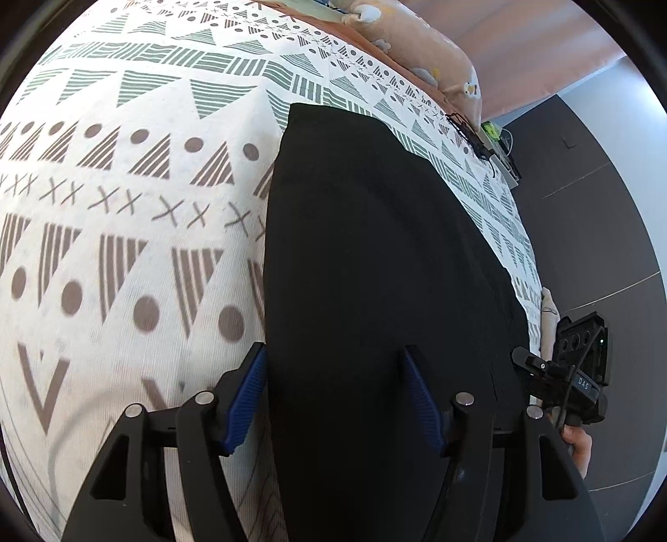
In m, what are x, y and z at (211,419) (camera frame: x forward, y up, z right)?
(0.066, -0.043, -0.038)

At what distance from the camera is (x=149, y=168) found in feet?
0.390

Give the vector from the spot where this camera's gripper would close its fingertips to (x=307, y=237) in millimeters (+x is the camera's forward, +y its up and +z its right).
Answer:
(1, 58, -13)

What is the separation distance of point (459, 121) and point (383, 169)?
2.204 ft

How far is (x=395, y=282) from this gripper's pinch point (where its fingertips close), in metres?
0.055

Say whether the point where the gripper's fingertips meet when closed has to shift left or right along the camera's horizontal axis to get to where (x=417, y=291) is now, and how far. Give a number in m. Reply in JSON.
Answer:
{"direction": "right", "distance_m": 0.055}

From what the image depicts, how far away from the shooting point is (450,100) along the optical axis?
0.643 m

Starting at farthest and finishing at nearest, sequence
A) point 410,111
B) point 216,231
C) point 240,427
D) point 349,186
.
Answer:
1. point 410,111
2. point 349,186
3. point 216,231
4. point 240,427

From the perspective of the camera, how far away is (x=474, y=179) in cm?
47.0

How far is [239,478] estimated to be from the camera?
0.092 m

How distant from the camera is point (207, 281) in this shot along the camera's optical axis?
0.393ft

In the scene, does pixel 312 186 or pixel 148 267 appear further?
pixel 312 186

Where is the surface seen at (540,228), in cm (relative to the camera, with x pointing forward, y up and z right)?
(115.4, 32.6, 125.8)

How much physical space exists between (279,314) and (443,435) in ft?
0.282

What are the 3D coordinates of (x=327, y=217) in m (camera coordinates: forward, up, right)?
(0.140, 0.036, -0.003)

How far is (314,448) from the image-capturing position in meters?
0.097

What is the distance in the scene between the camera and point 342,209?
14.7 centimetres

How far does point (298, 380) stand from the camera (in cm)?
10.7

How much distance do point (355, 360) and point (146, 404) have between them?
10.2 cm

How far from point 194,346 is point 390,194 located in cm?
16.3

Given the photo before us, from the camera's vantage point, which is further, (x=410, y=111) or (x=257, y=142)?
(x=410, y=111)

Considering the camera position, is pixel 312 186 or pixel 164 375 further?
pixel 312 186

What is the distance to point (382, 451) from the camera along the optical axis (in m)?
0.106

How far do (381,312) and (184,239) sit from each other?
113 millimetres

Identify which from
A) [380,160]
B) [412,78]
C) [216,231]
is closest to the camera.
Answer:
[216,231]

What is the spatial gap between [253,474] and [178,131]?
221 millimetres

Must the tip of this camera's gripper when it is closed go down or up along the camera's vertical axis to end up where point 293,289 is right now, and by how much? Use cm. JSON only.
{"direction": "up", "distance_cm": 3.1}
